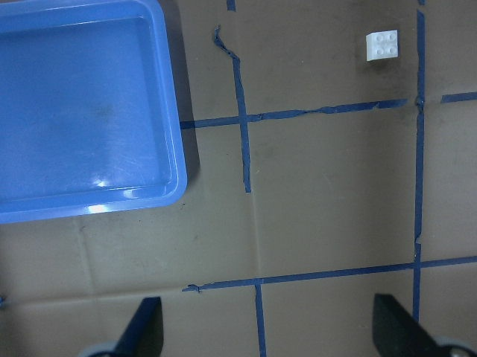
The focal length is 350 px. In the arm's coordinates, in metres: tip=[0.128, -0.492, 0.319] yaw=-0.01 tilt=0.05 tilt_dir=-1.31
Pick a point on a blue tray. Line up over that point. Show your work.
Blue tray: at (92, 143)
Going straight down, the gripper lands at: (245, 183)
Gap right in the image ≈ -0.206 m
Gap up in the image ≈ 0.061 m
Image right, in the arm's axes = (cos(yaw), sin(yaw)) = (cos(-0.01), sin(-0.01)) = (1.000, -0.010)
Image up, in the arm's axes = (-sin(yaw), cos(yaw)) = (0.010, 1.000)
Move = gap right × image right + gap up × image up = -0.206 × (1.000, -0.010) + 0.061 × (0.010, 1.000) = (-0.205, 0.063) m
New position = tip + move = (0.128, -0.492) + (-0.205, 0.063) = (-0.077, -0.429) m
Length of the move = √((-0.205)² + 0.063²) = 0.214 m
Already lined up (within 0.02 m)? 0.214 ≥ 0.02, so no
